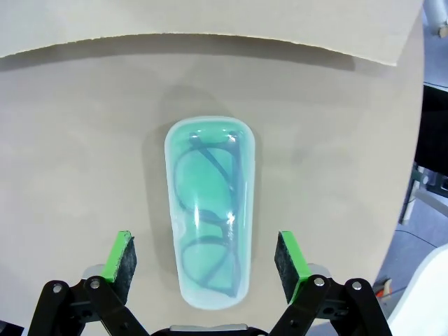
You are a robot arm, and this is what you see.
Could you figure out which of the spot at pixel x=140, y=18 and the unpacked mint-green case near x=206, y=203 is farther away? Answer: the unpacked mint-green case near x=206, y=203
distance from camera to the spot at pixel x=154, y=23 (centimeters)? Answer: 12.3 centimeters
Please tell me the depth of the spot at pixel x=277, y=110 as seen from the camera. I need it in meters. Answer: 0.186 meters
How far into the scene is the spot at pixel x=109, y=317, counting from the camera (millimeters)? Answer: 72 millimeters
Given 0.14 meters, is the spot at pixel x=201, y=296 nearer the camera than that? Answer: no
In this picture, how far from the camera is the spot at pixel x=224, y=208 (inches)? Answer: 7.6 inches
